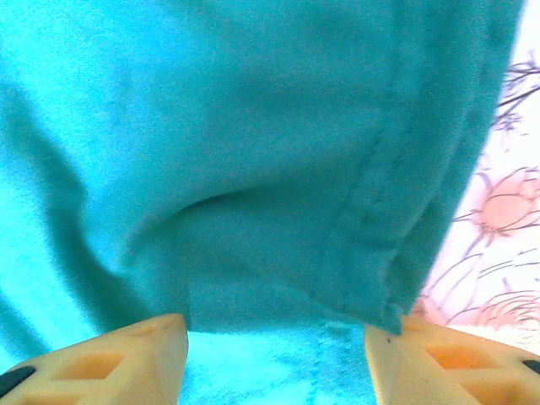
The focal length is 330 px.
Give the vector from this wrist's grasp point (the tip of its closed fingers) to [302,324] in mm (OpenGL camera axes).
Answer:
(7, 0, -2)

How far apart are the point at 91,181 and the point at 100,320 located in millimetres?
40

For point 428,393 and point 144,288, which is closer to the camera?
point 428,393

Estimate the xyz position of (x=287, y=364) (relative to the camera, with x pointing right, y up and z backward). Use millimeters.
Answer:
(5, -49, -100)

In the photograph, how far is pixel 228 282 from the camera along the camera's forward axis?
0.091 meters

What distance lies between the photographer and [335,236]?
0.298 ft

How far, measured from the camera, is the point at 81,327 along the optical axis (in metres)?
0.095

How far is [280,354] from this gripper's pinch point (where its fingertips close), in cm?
1.2

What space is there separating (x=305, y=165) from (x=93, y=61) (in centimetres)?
5.9

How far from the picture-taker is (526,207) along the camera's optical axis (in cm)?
8.8

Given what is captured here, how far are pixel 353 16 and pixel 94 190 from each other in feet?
0.261

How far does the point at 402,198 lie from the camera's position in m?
0.086

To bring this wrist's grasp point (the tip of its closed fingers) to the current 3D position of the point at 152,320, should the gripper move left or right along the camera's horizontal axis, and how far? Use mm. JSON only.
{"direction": "left", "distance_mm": 32}

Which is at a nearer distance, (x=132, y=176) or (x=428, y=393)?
(x=428, y=393)

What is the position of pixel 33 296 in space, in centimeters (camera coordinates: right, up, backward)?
(-6.9, -2.7, -9.4)

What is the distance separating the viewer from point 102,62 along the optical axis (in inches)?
3.21

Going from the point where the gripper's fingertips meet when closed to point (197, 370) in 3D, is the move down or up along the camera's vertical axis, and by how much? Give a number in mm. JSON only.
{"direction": "down", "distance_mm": 18}

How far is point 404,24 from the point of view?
0.077m

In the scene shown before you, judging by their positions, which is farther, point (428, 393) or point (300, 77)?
point (300, 77)

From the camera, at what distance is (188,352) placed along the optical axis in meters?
0.101

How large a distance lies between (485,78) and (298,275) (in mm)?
69

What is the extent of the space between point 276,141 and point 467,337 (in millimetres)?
63

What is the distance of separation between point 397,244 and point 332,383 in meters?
0.048

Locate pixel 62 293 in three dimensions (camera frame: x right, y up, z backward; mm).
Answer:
(-59, -26, -92)

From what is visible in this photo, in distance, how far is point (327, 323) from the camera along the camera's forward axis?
0.313ft
